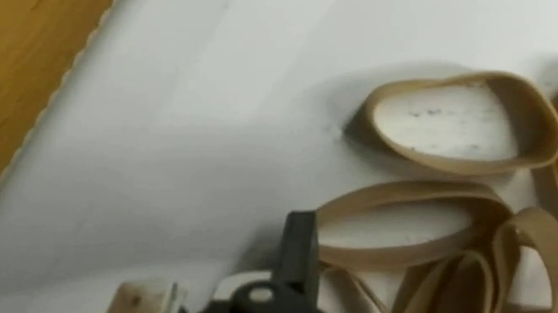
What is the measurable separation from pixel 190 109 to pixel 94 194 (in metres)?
0.033

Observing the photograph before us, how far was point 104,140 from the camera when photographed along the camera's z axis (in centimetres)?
16.2

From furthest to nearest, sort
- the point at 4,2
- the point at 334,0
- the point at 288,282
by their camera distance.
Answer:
the point at 4,2
the point at 334,0
the point at 288,282

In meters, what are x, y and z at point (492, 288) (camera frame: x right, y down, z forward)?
(0.060, 0.038, 0.168)

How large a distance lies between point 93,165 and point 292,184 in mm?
49

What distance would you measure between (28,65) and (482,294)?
0.242 metres

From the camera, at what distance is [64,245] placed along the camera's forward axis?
0.168 m

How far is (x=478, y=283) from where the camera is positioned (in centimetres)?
17.0

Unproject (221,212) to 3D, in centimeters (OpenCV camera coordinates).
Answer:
(-1.5, 1.5, 16.7)

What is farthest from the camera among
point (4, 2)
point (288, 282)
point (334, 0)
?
point (4, 2)

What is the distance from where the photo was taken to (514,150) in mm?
164

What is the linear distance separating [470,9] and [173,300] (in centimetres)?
10.2

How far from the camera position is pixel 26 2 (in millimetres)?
309

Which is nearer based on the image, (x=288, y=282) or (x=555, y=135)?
(x=288, y=282)

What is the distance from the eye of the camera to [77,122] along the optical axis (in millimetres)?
160

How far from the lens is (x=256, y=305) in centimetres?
11.1

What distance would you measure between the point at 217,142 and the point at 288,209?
0.026 meters

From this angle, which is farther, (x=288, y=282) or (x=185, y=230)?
(x=185, y=230)

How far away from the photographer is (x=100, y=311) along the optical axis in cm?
17.3

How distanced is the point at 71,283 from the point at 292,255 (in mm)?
68

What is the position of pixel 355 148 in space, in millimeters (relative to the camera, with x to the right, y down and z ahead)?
(20, -2, 164)

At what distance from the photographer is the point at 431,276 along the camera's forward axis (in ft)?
0.562

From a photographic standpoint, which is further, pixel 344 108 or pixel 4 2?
pixel 4 2
